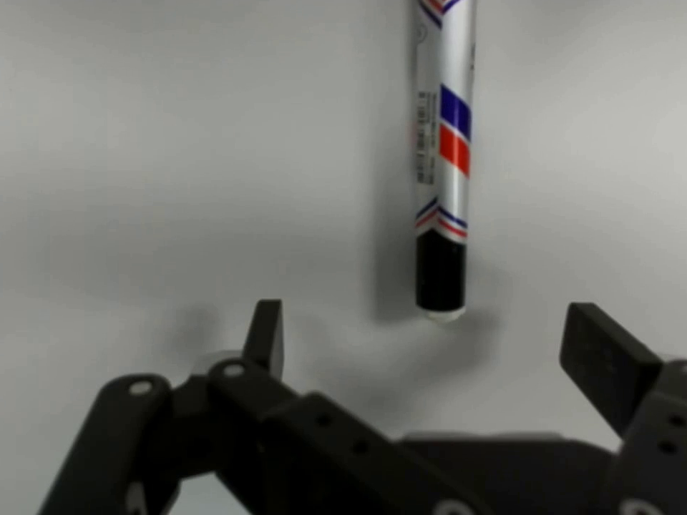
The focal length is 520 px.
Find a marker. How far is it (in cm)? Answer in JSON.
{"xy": [441, 190], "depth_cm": 15.0}
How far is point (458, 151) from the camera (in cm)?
14.6
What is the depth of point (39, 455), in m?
0.203
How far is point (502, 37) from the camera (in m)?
0.148
